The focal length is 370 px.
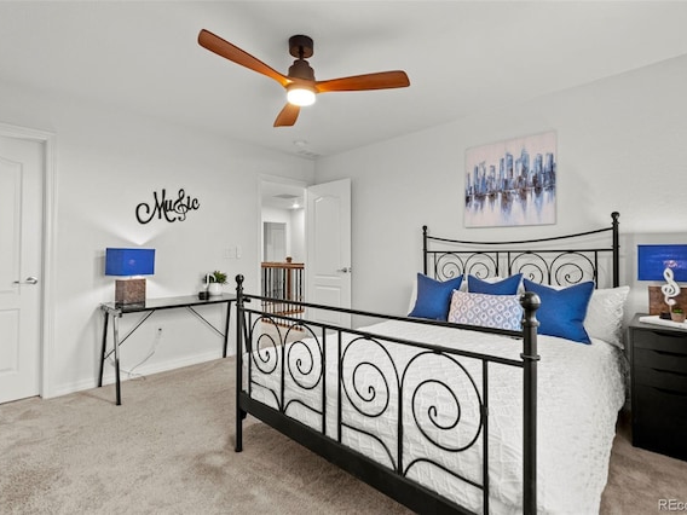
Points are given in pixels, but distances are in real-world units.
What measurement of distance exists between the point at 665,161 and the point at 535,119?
1.00 m

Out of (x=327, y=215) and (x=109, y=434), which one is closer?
(x=109, y=434)

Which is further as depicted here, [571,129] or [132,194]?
[132,194]

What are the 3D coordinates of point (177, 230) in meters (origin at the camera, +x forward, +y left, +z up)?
(3.94, 1.74, 0.28)

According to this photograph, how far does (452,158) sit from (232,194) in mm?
2479

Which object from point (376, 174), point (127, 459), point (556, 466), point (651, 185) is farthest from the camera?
point (376, 174)

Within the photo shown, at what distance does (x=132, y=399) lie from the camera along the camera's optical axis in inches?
122

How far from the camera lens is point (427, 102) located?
10.7 ft

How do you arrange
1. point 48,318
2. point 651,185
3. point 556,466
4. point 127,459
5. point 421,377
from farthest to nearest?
point 48,318, point 651,185, point 127,459, point 421,377, point 556,466

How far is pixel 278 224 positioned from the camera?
31.5ft

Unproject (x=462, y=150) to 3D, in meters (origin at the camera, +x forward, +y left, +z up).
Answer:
(3.66, -1.17, 1.05)

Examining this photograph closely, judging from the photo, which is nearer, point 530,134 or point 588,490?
point 588,490

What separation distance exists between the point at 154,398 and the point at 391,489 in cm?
242

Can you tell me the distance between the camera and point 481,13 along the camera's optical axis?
2069 millimetres

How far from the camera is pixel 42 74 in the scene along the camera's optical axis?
282 centimetres

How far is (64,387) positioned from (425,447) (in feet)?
10.8

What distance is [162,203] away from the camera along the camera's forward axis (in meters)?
3.83

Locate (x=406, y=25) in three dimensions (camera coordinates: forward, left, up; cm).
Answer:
(219, -37, 136)

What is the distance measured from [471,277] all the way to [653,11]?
199cm

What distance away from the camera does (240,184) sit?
4431 millimetres

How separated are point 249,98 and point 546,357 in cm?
294

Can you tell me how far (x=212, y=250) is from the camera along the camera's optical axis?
421cm

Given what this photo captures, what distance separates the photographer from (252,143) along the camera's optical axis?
14.6ft
